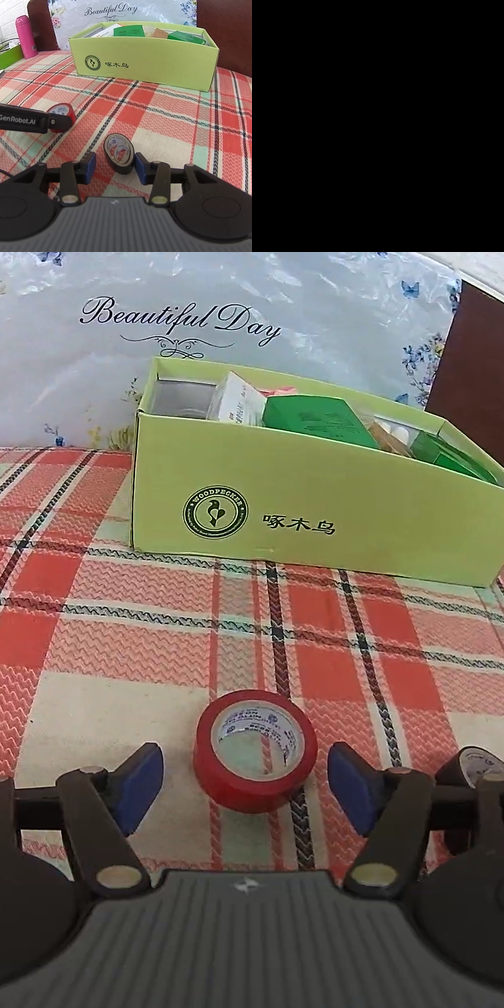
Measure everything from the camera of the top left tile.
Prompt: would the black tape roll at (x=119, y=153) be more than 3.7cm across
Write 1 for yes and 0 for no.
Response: 0

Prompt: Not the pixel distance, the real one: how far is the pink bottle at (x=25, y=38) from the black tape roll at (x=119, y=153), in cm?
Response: ~63.1cm

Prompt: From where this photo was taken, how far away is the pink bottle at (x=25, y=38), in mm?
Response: ~494mm

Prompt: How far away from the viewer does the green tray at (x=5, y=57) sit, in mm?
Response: ~484mm

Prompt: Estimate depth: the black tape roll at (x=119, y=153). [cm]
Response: ~13.4cm

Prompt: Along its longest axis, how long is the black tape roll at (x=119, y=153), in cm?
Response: ~4.1cm

